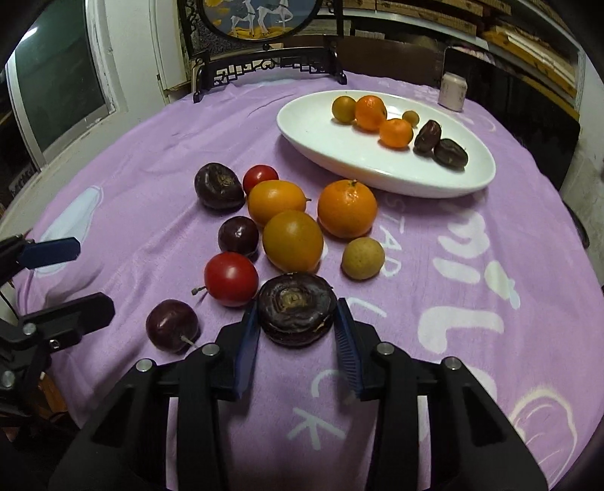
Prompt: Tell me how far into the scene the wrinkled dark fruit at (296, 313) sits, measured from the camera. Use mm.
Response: 107mm.

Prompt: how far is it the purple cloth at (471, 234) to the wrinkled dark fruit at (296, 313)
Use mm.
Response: 157mm

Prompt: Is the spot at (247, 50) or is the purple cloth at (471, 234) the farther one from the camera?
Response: That's the spot at (247, 50).

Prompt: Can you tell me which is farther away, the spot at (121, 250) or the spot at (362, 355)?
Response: Farther: the spot at (121, 250)

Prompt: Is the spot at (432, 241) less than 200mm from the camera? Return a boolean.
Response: true

